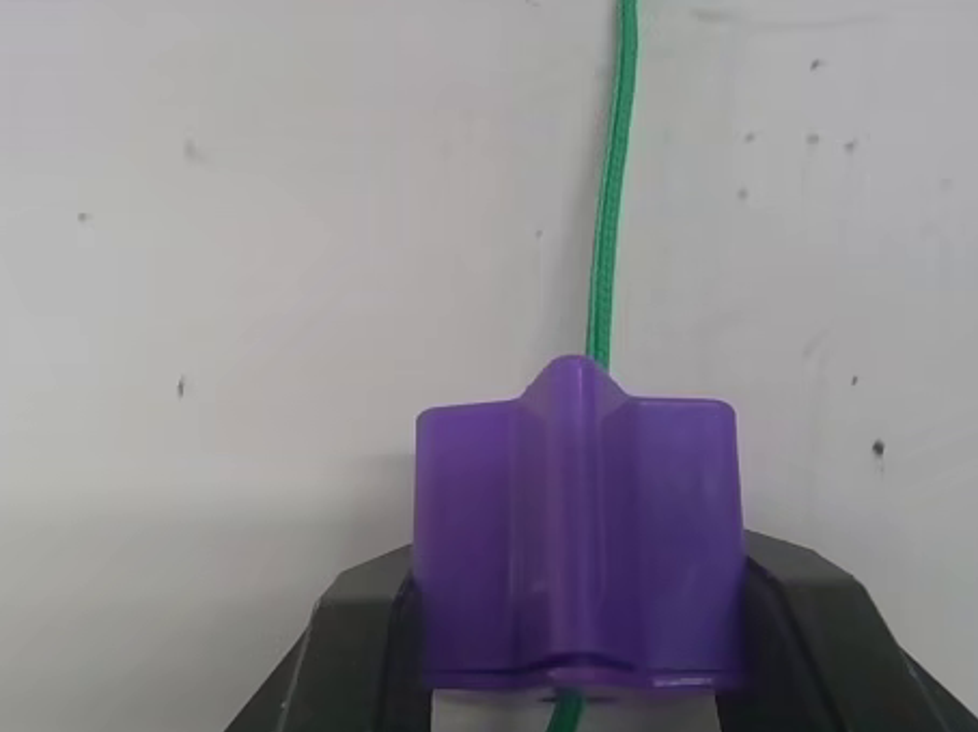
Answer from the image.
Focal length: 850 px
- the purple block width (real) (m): 0.032
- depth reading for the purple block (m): 0.077
